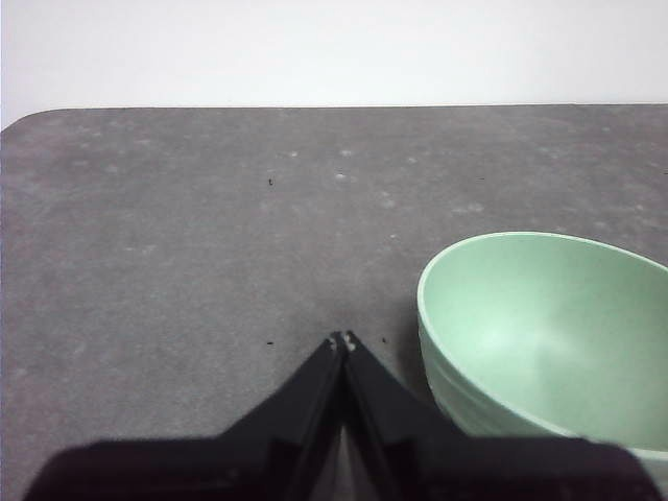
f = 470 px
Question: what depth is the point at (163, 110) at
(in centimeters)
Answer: roughly 73.2cm

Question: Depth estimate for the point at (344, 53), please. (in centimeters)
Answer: roughly 73.4cm

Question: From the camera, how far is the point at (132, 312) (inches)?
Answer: roughly 12.8in

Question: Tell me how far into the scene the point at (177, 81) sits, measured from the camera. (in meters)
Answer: roughly 0.728m

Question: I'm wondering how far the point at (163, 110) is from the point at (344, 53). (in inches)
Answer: roughly 11.5in

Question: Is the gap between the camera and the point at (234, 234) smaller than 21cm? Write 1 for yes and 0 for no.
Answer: 0

